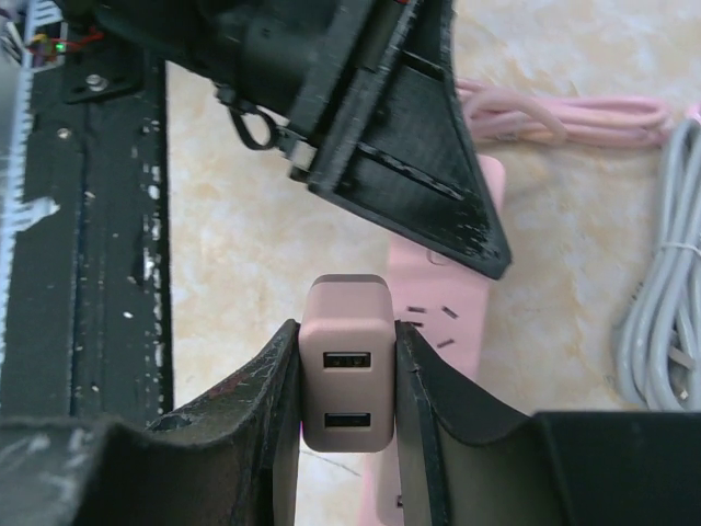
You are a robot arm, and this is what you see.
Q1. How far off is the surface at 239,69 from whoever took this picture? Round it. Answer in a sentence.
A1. Along the camera's viewing axis, the surface at 239,69 is 19 cm out.

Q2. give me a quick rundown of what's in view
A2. Two black gripper fingers are holding a small pink block with two USB-style ports, above a pink power strip on a beige marbled surface. Another black gripper-like part reaches in from the top over the strip. There's a coiled pink cable near the top, a tied grey cable on the right, and a dark rail-like structure along the left.

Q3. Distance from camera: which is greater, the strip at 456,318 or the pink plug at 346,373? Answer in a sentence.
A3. From the camera's viewpoint, the farther of the strip at 456,318 and the pink plug at 346,373 is the strip.

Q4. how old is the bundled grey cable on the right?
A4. can't tell from the photo

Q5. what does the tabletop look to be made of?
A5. Looks like beige stone or a marble-look laminate.

